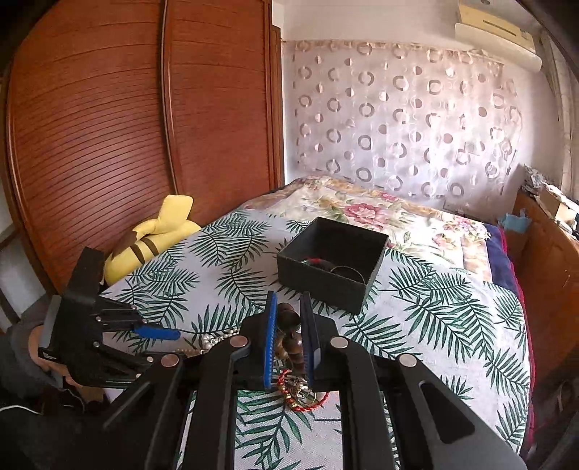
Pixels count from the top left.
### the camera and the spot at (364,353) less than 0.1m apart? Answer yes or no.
yes

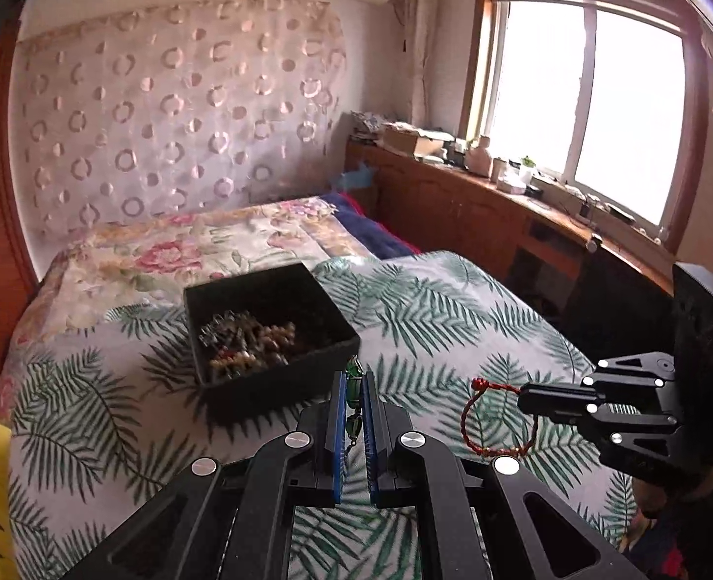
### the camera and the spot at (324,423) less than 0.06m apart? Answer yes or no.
no

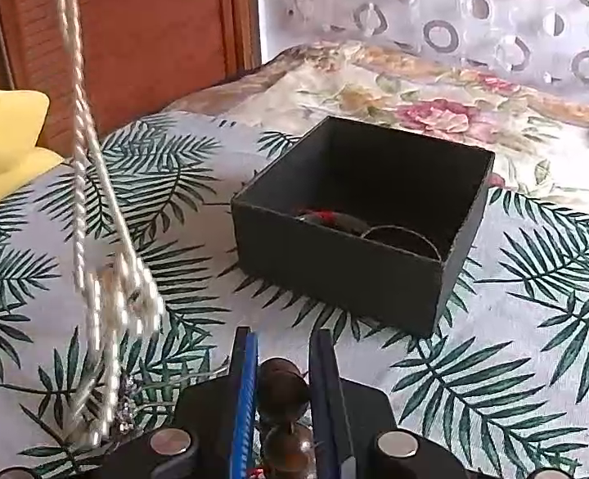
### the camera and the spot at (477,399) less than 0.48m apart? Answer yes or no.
yes

